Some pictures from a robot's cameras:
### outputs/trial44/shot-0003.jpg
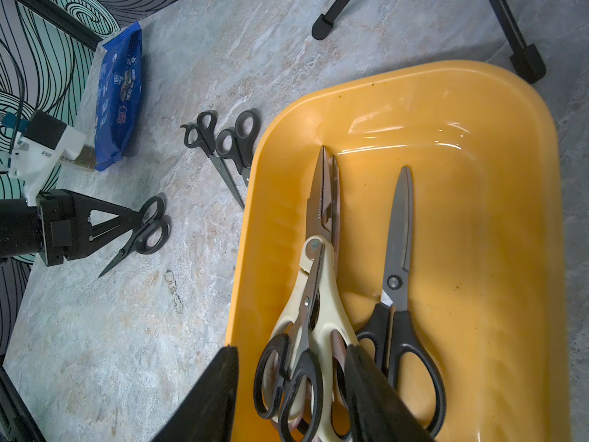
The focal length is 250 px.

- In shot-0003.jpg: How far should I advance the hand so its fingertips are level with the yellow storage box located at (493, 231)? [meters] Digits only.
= 0.071
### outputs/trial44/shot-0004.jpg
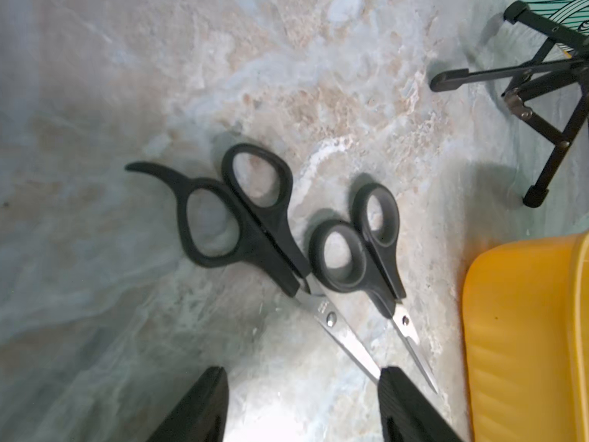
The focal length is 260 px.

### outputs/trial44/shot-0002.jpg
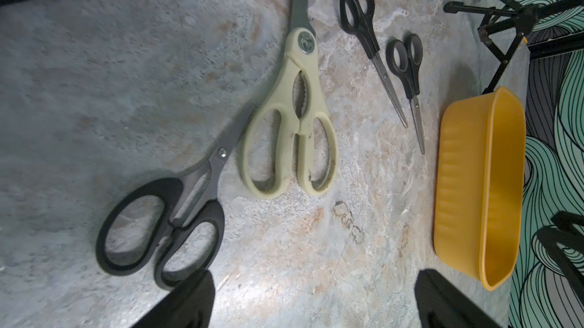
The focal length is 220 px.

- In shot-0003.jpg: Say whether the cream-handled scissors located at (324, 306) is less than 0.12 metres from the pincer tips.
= yes
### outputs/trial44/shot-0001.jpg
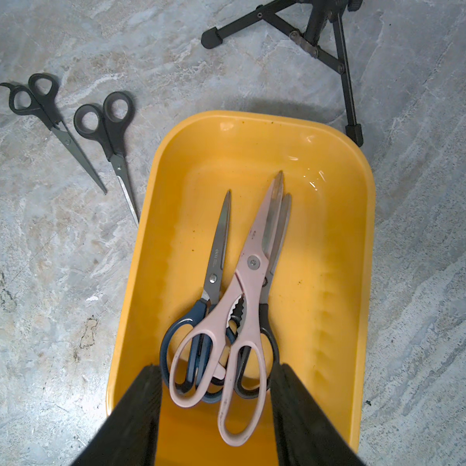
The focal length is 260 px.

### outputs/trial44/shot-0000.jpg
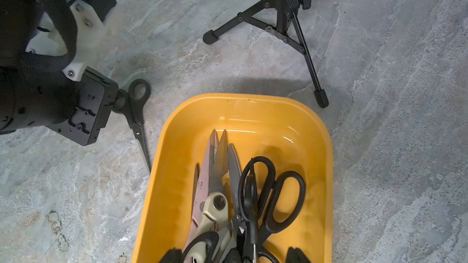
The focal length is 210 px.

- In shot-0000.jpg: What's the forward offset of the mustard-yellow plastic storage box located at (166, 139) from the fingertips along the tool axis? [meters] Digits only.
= 0.125
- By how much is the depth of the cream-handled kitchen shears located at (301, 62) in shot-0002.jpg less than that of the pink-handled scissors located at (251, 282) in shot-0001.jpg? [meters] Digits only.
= 0.054
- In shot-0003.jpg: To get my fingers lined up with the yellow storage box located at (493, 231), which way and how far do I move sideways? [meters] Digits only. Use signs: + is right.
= +0.125
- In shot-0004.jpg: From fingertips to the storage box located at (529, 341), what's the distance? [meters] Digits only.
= 0.145
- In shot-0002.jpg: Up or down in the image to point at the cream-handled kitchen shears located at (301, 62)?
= up
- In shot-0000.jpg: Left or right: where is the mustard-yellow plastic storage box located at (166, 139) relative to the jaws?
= left
